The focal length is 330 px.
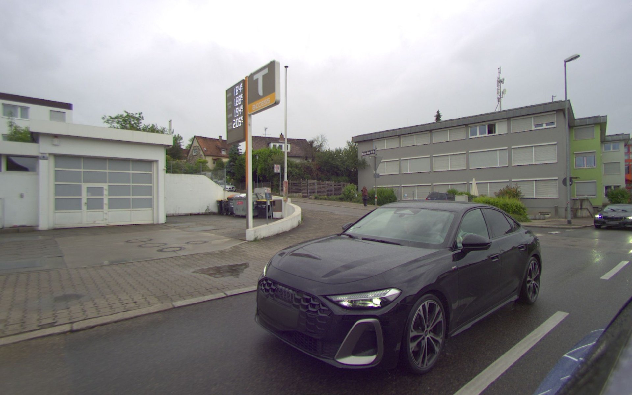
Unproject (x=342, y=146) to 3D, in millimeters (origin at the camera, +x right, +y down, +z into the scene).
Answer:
(4426, -6469, 46770)

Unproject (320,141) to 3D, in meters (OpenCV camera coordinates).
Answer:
(1.32, -7.29, 47.30)

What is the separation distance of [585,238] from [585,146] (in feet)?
106

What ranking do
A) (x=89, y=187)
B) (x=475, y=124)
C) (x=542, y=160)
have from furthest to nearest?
1. (x=475, y=124)
2. (x=542, y=160)
3. (x=89, y=187)

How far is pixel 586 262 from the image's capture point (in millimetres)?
7693

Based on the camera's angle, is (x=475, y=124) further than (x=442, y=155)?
No

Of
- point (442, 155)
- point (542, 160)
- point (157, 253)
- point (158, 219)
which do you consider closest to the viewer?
point (157, 253)

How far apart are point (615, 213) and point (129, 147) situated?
26876 mm

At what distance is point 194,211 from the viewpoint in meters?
23.8

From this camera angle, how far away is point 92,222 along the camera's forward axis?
50.1 feet

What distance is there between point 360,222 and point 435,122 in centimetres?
3724

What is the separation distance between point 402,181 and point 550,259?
33.2 m

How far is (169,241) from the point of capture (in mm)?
10026

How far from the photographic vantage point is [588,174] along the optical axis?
36552 millimetres

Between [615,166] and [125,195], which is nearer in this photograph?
[125,195]

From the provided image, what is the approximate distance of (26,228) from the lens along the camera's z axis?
43.3 ft

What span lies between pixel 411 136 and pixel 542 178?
561 inches

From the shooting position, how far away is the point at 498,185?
33691mm

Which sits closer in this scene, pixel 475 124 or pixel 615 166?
pixel 475 124

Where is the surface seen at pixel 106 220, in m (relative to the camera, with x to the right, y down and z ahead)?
(-9.83, 1.24, 15.66)

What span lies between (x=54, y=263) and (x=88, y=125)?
32.2 ft

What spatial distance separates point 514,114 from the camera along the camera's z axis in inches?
1285

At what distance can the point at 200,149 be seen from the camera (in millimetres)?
70122
